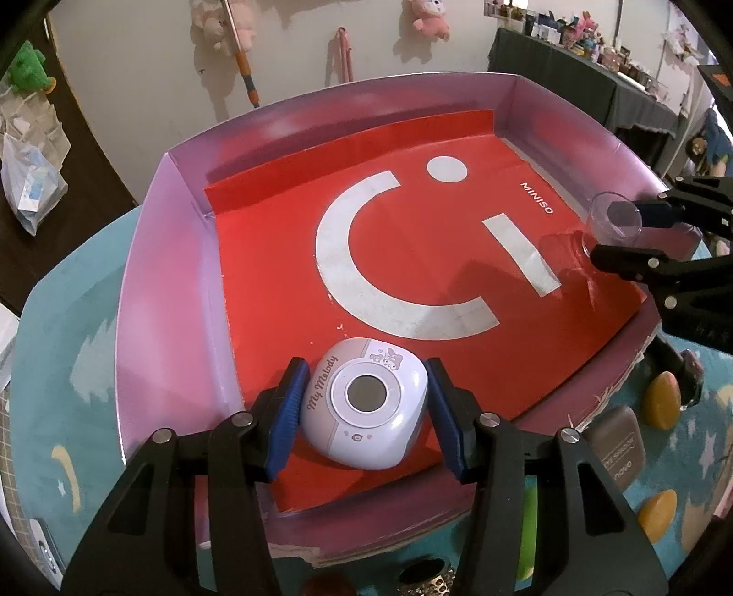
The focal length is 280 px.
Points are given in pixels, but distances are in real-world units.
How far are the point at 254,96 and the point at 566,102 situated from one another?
3.071 feet

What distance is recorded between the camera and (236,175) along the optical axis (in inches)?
6.80

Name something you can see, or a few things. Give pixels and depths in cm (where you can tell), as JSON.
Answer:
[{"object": "red MINISO sheet", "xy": [412, 256], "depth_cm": 16.2}, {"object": "grey eye-shadow case", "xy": [618, 444]}, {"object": "shallow pink box", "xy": [160, 274], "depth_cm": 11.0}, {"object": "cup", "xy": [612, 220]}]

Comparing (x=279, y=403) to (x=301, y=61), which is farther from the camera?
(x=301, y=61)

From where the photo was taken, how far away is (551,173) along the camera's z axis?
0.200m

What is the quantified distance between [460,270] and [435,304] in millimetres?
27

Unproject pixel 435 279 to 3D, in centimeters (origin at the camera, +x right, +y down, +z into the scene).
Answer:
(4.0, -0.7, 15.3)

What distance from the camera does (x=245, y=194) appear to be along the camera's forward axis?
7.31 inches

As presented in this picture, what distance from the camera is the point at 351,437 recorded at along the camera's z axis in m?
0.085

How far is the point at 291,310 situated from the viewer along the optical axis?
149 mm

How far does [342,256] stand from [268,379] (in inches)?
3.19

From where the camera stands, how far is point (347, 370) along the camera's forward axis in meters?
0.099

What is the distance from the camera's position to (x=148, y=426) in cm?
6.6

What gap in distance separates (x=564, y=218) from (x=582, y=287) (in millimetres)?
60

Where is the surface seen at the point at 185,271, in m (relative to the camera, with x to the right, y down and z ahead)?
(-0.100, -0.012, 0.136)

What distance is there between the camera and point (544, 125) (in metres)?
0.188

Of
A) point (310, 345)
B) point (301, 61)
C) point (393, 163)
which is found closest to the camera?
point (310, 345)

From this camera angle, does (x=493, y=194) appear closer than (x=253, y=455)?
No
